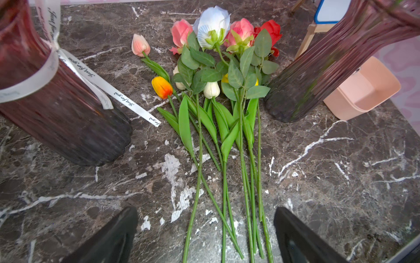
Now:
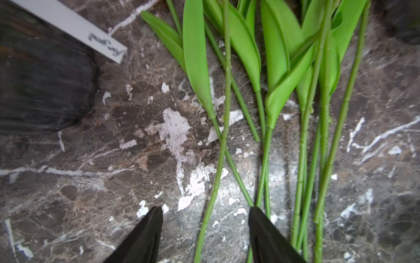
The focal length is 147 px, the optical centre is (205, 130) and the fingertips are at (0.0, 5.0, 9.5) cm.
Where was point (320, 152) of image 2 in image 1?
[253, 175]
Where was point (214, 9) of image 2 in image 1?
[192, 107]
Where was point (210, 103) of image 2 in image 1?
[191, 149]
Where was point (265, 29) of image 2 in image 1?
[216, 116]
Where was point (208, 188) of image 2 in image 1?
[191, 203]
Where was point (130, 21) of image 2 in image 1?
[150, 111]
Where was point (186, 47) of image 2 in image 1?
[180, 122]
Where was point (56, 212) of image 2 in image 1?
[78, 230]
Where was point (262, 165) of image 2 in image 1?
[223, 185]
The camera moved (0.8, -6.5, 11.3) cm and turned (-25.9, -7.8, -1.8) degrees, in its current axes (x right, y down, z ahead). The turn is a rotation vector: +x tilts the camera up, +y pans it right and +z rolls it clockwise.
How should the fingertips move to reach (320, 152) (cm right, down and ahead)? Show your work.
Match in image 1: (253, 175)
Lens distortion: small
Without the rotation = (253, 175) rotated by (25.9, 7.8, 1.8) degrees = (274, 109)
Disparity in x = 274 - 320 = -46 px
Pixels from centre = 274 - 205 = 69 px
Depth = (focal length · move right - pixels from centre · move ahead) / disparity = (147 · 0.8 - 69 · 11.3) / (-46) = (117.6 - 779.7) / (-46) = -662.1 / (-46) = 14.4 cm
Right of the camera ≈ 11.3 cm
Down from the camera ≈ 1.9 cm
Offset = (right, down, depth) - fingertips = (11.3, 1.9, 14.4) - (0.0, 5.0, 9.5) = (11.3, -3.1, 4.9) cm
If I closed now, would that point be between the fingertips? no
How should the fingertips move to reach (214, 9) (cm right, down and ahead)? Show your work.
Match in image 1: (192, 107)
Lens distortion: small, but non-square pixels can throw off triangulation
Depth by eye ≈ 12.7 cm
Right of the camera ≈ 0.8 cm
Down from the camera ≈ -9.8 cm
Offset = (right, down, depth) - fingertips = (0.8, -9.8, 12.7) - (0.0, 5.0, 9.5) = (0.8, -14.8, 3.2) cm
If I closed now, would that point be between the fingertips? no
